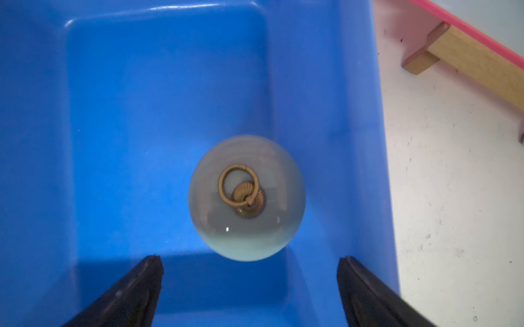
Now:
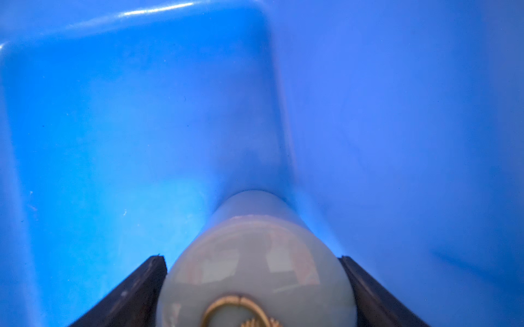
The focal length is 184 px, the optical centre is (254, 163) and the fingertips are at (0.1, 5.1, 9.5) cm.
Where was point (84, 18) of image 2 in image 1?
[131, 9]
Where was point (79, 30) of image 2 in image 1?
[124, 17]
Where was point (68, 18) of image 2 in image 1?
[119, 8]
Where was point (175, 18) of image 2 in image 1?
[198, 14]
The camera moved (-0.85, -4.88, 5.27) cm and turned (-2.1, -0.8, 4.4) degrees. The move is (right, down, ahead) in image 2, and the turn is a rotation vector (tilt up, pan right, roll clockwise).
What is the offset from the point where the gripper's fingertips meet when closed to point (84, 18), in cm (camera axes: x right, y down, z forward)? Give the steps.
In image 1: (131, 9)
Lens distortion: small
Without the rotation = (131, 9) rotated by (2.1, 0.8, -4.4) degrees = (119, 9)
Shift in x = 119 − 84 = 35 px
Pixels from centre = 119 − 254 = -135 px
Depth = (focal length × move right − pixels from centre × move ahead) ÷ shift = (184 × (-0.85) − (-135) × 5.27) ÷ 35 = (-156.4 − (-711.45)) ÷ 35 = 555.05 ÷ 35 = 15.9 cm
Right of the camera ≈ -14.7 cm
Down from the camera ≈ -11.7 cm
From the fingertips = (right, down, depth) − fingertips = (-14.7, -11.7, 15.9) − (0.1, 5.1, 9.5) = (-14.8, -16.8, 6.4) cm
Is that point where the fingertips would close? no
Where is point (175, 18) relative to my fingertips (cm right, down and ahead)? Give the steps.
In image 1: (198, 14)
Lens distortion: small, but non-square pixels can throw off triangulation
Depth by eye ≈ 15.4 cm
Right of the camera ≈ -6.6 cm
Down from the camera ≈ -11.3 cm
From the fingertips = (right, down, depth) − fingertips = (-6.6, -11.3, 15.4) − (0.1, 5.1, 9.5) = (-6.7, -16.4, 5.9) cm
Is that point where the fingertips would close? no
